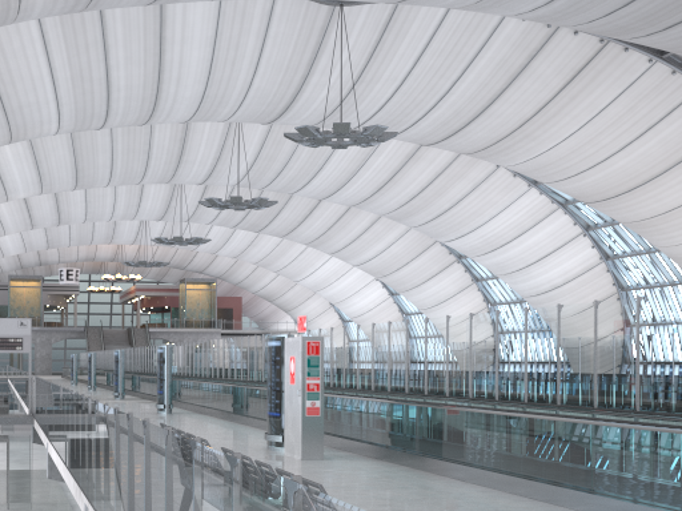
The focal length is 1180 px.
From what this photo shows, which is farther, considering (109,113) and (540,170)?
(540,170)

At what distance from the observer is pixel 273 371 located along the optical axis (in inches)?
749

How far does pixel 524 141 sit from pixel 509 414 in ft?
130

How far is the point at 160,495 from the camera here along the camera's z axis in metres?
6.70

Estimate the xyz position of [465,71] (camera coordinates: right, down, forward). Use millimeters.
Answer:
(4781, -7108, 47229)

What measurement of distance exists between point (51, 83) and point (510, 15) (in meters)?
17.1

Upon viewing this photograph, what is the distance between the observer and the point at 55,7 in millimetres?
31411

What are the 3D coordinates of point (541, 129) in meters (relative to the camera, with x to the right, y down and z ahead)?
(8.29, -5.18, 50.72)

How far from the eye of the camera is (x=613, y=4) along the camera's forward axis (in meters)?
34.9

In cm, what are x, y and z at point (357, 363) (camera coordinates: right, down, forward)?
(33, 220, 2390)

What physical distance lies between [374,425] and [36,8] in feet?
59.0

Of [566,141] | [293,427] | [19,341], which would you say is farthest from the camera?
[566,141]

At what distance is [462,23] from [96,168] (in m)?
26.1

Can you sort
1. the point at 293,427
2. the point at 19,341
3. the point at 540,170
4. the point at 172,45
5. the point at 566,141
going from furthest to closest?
the point at 540,170 → the point at 566,141 → the point at 172,45 → the point at 19,341 → the point at 293,427

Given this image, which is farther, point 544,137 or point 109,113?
point 544,137

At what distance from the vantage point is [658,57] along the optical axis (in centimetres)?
4668

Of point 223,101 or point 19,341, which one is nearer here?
point 19,341

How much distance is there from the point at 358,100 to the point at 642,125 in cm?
1153

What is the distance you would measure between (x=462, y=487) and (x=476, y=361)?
4.80 m

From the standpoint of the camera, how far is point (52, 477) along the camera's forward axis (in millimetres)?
21576

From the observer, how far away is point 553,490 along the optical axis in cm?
1206

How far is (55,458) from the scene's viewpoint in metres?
18.9

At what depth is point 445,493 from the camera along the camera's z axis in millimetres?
12985
